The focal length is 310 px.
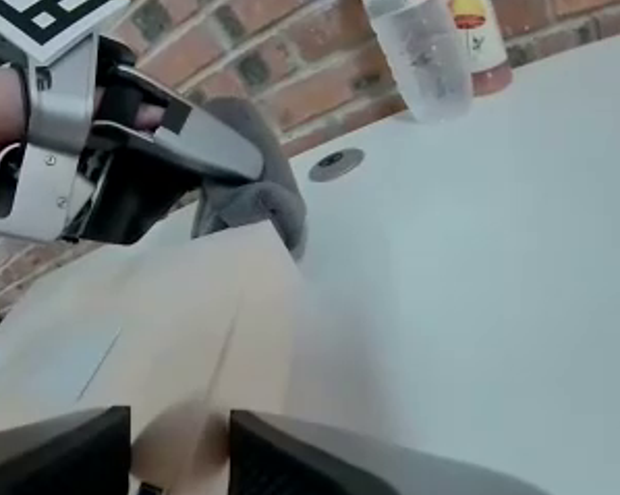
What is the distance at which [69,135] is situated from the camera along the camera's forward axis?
109mm

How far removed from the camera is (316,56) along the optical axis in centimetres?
33.8

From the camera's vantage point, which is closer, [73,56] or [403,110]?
[73,56]

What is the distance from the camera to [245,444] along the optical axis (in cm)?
8.6

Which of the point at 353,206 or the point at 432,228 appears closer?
the point at 432,228

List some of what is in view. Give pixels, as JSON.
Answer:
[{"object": "board", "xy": [131, 340]}, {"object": "table", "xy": [548, 259]}]

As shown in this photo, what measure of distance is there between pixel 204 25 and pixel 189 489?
40.9 cm

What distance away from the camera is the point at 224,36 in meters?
0.314

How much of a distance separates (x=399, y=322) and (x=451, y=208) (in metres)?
0.092

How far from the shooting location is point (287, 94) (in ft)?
1.187

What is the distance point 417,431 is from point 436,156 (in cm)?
21.3

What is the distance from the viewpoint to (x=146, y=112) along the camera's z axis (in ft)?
0.467

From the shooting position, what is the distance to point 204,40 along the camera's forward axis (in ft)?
1.029

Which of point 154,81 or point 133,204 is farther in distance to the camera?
point 133,204

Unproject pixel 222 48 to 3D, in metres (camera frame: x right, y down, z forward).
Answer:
(-0.083, -0.232, 0.322)

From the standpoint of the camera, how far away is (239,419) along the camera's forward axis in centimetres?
9.1

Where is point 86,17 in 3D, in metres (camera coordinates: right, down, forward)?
(-0.094, -0.115, 0.104)
